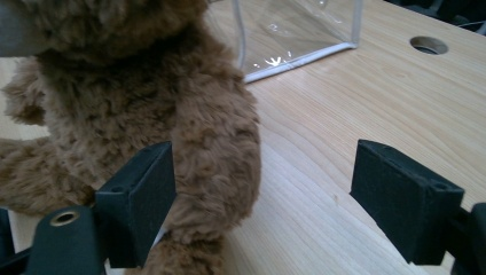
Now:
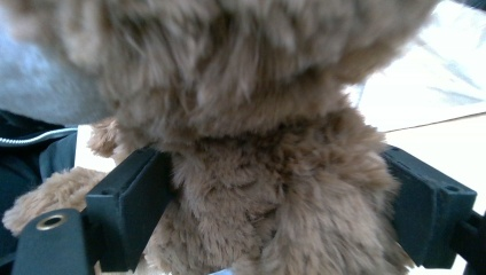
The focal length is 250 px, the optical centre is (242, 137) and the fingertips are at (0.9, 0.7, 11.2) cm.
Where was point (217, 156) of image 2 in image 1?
[126, 75]
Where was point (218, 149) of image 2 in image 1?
[126, 69]
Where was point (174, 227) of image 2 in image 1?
[108, 139]
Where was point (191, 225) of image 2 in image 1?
[121, 133]
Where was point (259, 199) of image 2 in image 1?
[162, 100]
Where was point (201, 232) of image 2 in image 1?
[129, 136]
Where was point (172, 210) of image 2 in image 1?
[102, 124]
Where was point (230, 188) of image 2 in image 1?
[141, 97]
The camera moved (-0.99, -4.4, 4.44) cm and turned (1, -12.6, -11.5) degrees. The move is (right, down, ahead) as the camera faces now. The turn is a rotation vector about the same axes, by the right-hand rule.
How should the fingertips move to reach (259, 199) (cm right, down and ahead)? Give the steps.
Same point in image 1: (162, 100)
Lens distortion: small
Corrected for the turn = (162, 100) rotated by (-1, 12.6, 11.5) degrees = (227, 97)
Parallax in y = 97 - 199 = -102 px
Pixels from centre = 97 - 137 = -40 px
Depth = (focal length * move down - pixels from centre * move ahead) / parallax = (250 * (-4.4) - (-40) * 4.44) / (-102) = (-1100 - (-177.6)) / (-102) = -922.4 / (-102) = 9.0 cm
Right of the camera = (x - centre x) * depth / focal length = (259 - 242) * 9.0 / 250 = 0.6 cm
Down from the camera = (y - centre y) * depth / focal length = (199 - 137) * 9.0 / 250 = 2.2 cm
Offset = (right, down, depth) - fingertips = (0.6, 2.2, 9.0) - (0.9, 0.7, 11.2) = (-0.3, 1.5, -2.2) cm
Between the fingers? maybe
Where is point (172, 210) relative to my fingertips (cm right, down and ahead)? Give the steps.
Same point in image 1: (102, 124)
Lens distortion: small
Corrected for the turn = (102, 124) rotated by (-1, 12.6, 11.5) degrees = (171, 109)
Parallax in y = 109 - 210 = -101 px
Pixels from centre = 109 - 137 = -28 px
Depth = (focal length * move down - pixels from centre * move ahead) / parallax = (250 * (-4.4) - (-28) * 4.44) / (-101) = (-1100 - (-124.32)) / (-101) = -975.68 / (-101) = 9.7 cm
Right of the camera = (x - centre x) * depth / focal length = (172 - 242) * 9.7 / 250 = -2.7 cm
Down from the camera = (y - centre y) * depth / focal length = (210 - 137) * 9.7 / 250 = 2.8 cm
Offset = (right, down, depth) - fingertips = (-2.7, 2.8, 9.7) - (0.9, 0.7, 11.2) = (-3.6, 2.1, -1.5) cm
Between the fingers? maybe
